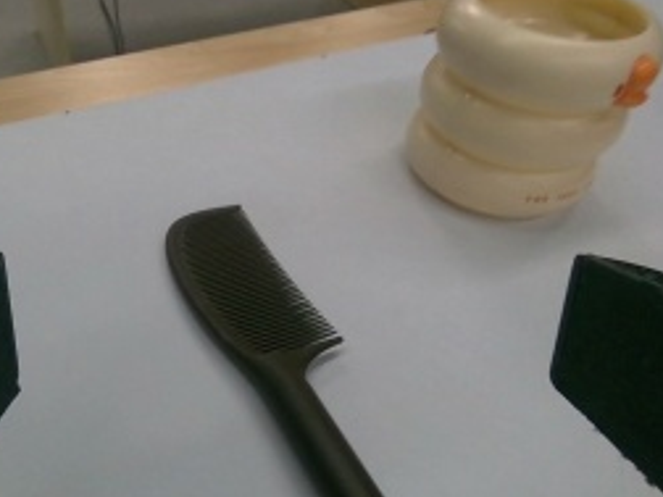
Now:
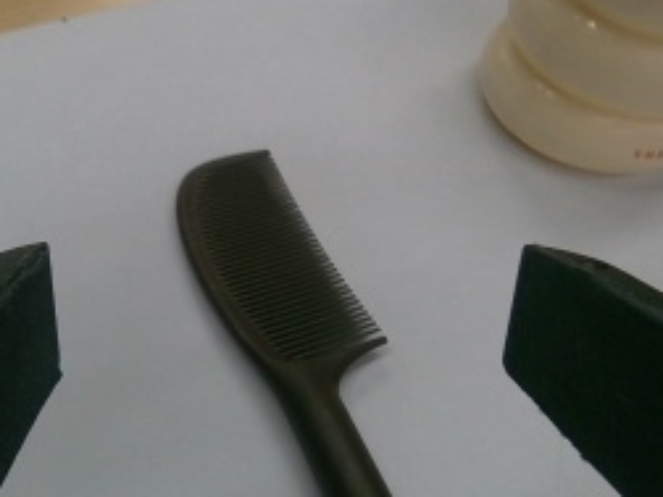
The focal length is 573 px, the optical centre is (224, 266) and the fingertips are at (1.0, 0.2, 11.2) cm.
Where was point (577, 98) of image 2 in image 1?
[478, 159]
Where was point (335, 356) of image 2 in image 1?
[302, 351]
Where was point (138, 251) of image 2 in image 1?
[133, 281]
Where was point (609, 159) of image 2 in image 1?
[507, 204]
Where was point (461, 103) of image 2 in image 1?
[394, 171]
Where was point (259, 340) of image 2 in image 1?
[238, 341]
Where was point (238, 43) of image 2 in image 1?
[211, 128]
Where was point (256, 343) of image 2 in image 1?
[236, 343]
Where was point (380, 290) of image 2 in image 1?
[336, 304]
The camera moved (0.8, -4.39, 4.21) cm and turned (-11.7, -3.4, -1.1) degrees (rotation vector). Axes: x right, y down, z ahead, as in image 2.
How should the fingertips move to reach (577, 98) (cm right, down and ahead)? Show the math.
Same point in image 1: (478, 159)
Lens distortion: small
With the camera's turn undone = (478, 159) rotated by (11.7, 3.4, 1.1) degrees = (541, 32)
Shift in y = 32 - 98 = -66 px
Pixels from centre = 32 - 266 = -234 px
Depth = (focal length * move down - pixels from centre * move ahead) / shift = (573 * (-4.39) - (-234) * 4.21) / (-66) = (-2515.47 - (-985.14)) / (-66) = -1530.33 / (-66) = 23.2 cm
Right of the camera: about 14.4 cm
Down from the camera: about -6.9 cm
From the fingertips = (right, down, depth) - fingertips = (14.4, -6.9, 23.2) - (1.0, 0.2, 11.2) = (13.4, -7.1, 12.0) cm
Between the fingers? no
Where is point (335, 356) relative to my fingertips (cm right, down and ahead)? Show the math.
Same point in image 1: (302, 351)
Lens distortion: small
With the camera's turn undone = (302, 351) rotated by (11.7, 3.4, 1.1) degrees = (336, 235)
Shift in y = 235 - 356 = -121 px
Pixels from centre = 235 - 266 = -31 px
Depth = (focal length * move down - pixels from centre * move ahead) / shift = (573 * (-4.39) - (-31) * 4.21) / (-121) = (-2515.47 - (-130.51)) / (-121) = -2384.96 / (-121) = 19.7 cm
Right of the camera = (x - centre x) * depth / focal length = (335 - 224) * 19.7 / 573 = 3.8 cm
Down from the camera = (y - centre y) * depth / focal length = (356 - 266) * 19.7 / 573 = 3.1 cm
From the fingertips = (right, down, depth) - fingertips = (3.8, 3.1, 19.7) - (1.0, 0.2, 11.2) = (2.8, 2.9, 8.5) cm
Between the fingers? no
